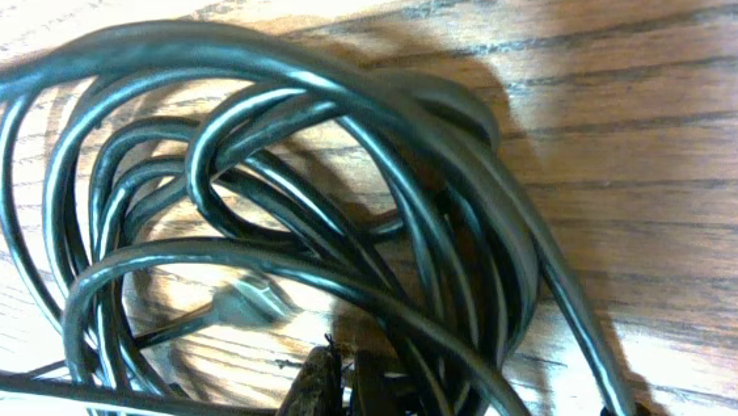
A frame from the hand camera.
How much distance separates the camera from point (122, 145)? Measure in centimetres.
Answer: 9.0 centimetres.
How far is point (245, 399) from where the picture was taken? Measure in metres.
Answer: Looks like 0.122 metres.
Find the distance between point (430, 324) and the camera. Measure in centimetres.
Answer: It's roughly 7.5 centimetres from the lens.
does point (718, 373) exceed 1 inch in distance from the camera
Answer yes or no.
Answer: Yes
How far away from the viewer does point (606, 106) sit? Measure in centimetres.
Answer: It's roughly 6.6 centimetres from the lens.
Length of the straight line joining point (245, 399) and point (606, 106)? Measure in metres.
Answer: Around 0.116 metres.
